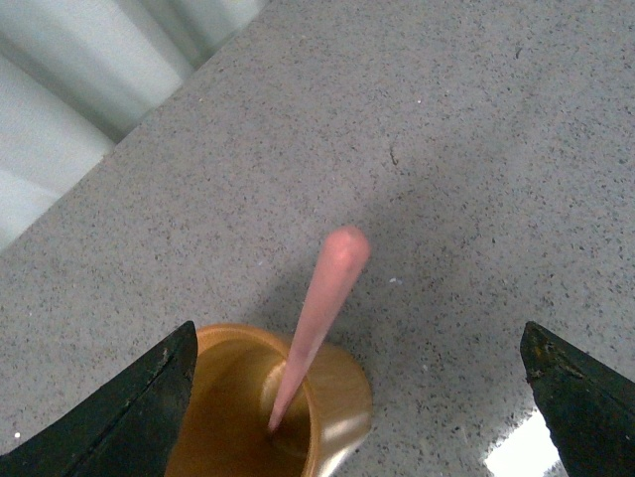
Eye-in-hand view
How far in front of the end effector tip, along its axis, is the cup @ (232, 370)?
7.3 cm

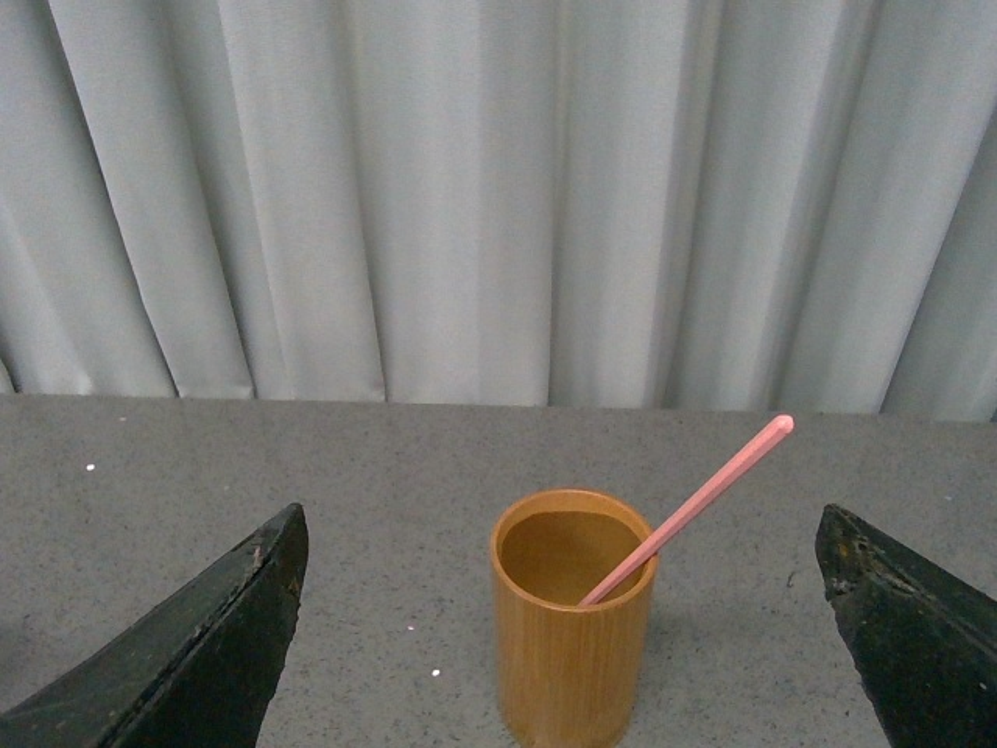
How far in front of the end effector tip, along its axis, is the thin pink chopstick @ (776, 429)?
12.9 cm

